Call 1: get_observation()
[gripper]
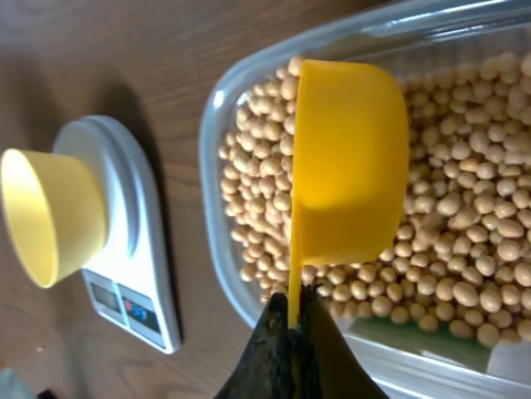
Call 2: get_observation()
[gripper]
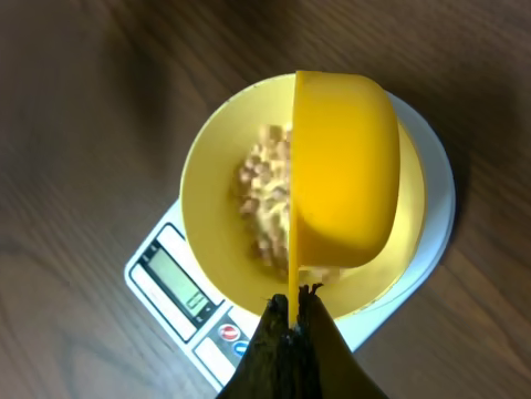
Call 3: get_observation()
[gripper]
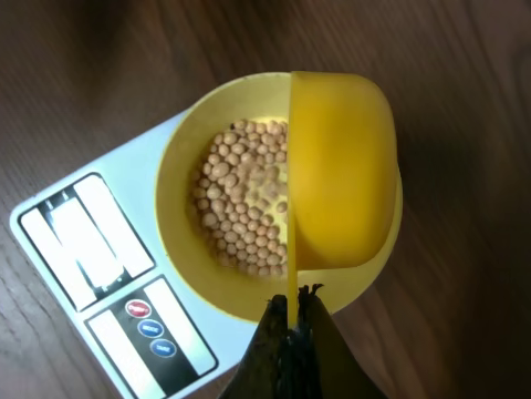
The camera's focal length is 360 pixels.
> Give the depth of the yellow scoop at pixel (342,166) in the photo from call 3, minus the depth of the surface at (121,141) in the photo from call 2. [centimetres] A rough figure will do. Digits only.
-20
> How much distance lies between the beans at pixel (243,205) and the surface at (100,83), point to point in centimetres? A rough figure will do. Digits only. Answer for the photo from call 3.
13
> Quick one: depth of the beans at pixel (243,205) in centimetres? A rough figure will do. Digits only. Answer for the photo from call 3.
20
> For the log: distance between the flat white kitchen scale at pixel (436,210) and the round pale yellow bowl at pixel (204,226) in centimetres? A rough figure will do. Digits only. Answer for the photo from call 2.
13
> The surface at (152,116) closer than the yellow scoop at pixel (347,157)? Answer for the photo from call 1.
no
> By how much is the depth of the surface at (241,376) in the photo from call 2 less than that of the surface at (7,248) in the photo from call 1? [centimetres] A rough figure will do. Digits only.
65
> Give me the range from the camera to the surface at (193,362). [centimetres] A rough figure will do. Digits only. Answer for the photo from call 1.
34
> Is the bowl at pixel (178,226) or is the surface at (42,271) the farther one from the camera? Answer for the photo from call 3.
surface at (42,271)
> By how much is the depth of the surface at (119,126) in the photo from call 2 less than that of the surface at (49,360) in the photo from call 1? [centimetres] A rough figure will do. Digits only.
38
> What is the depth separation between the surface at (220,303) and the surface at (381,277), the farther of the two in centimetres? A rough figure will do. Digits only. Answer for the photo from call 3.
10
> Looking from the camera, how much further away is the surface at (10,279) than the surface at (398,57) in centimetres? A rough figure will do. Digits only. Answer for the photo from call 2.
8
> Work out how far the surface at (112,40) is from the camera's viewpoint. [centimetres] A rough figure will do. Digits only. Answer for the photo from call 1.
33
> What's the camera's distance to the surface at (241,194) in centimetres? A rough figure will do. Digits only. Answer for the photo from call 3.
20
